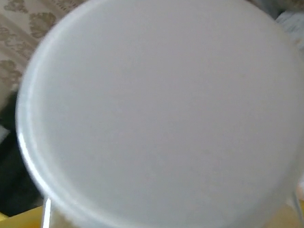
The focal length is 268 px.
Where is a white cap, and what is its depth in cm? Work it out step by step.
Pixel: (167, 114)
Opposite edges: (61, 20), (274, 212)
Span in pixels = √((274 − 61)² + (212 − 20)²) = 287 px
True span ≈ 6.1 cm
Distance from the camera = focal length × true span / span in pixels = 268 × 6.1 / 287 = 5.7 cm
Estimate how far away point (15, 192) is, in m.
0.20
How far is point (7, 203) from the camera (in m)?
0.20
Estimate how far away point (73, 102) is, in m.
0.06
